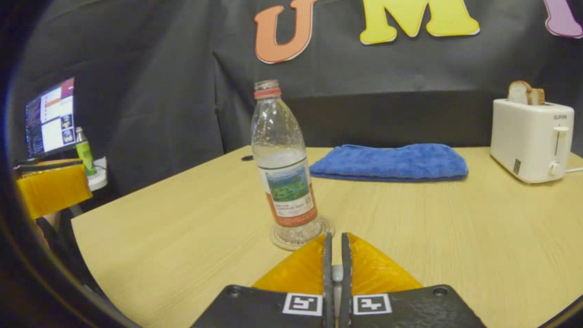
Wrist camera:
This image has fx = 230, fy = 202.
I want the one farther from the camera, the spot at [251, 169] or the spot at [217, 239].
the spot at [251, 169]
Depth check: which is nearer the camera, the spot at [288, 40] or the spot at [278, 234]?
the spot at [278, 234]
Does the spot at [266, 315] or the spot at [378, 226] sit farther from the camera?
the spot at [378, 226]
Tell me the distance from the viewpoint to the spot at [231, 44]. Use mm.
957mm
